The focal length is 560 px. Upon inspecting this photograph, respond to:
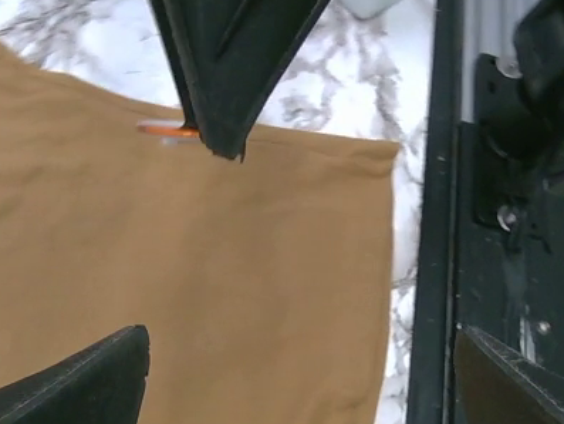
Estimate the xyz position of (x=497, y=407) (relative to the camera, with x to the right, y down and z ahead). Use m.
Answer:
(0.045, 0.040, 0.109)

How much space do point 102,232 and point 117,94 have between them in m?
0.12

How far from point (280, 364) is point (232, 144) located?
0.20m

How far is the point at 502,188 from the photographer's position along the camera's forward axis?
0.49 m

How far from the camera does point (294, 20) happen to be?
8.27 inches

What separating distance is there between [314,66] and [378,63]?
6.6cm

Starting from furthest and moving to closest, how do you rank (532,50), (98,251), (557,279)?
(557,279) > (532,50) > (98,251)

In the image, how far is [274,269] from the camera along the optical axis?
1.344 feet

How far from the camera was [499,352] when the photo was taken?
11.6 cm

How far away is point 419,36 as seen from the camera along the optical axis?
0.57 metres

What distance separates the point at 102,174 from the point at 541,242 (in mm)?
367

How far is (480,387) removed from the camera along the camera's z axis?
12.1 centimetres

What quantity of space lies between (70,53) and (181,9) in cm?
30.2

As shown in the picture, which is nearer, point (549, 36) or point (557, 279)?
point (549, 36)

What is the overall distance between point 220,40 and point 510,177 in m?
0.37

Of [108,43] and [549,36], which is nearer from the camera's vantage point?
[549,36]

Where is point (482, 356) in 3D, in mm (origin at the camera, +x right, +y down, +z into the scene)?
(46, 33, 121)

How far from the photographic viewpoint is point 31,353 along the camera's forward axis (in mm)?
344

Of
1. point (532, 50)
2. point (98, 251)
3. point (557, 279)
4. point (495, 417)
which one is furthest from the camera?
point (557, 279)

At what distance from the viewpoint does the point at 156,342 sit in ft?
1.19

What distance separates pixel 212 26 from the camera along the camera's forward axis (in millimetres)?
205

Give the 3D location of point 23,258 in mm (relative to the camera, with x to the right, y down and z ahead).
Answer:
(-168, 31, 373)

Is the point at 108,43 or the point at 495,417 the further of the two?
the point at 108,43
